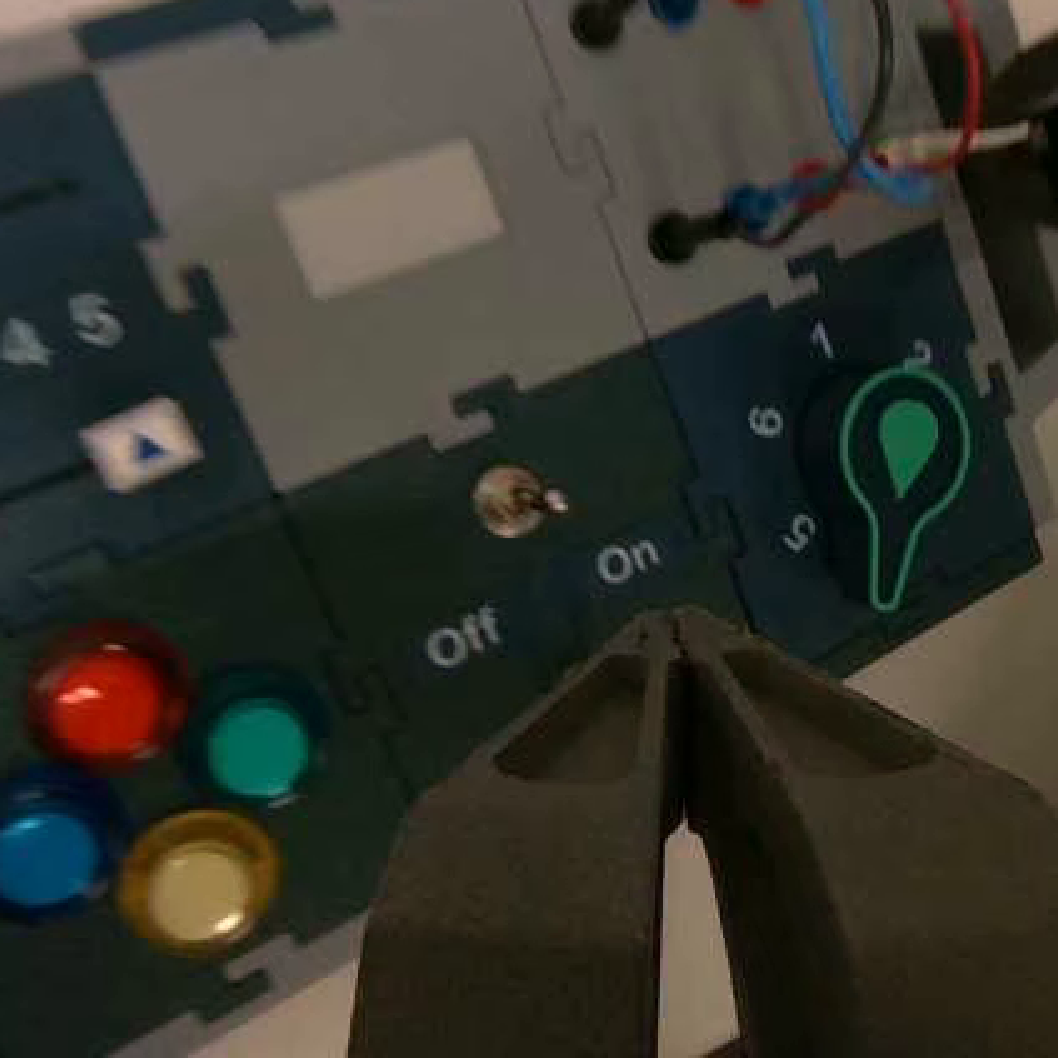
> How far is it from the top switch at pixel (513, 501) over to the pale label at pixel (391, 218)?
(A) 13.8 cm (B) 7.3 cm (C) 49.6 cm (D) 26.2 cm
(B)
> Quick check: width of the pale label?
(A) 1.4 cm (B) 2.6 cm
(B)
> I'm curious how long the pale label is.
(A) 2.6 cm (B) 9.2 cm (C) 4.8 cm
(C)
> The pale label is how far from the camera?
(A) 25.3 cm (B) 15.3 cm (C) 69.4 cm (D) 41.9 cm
(A)
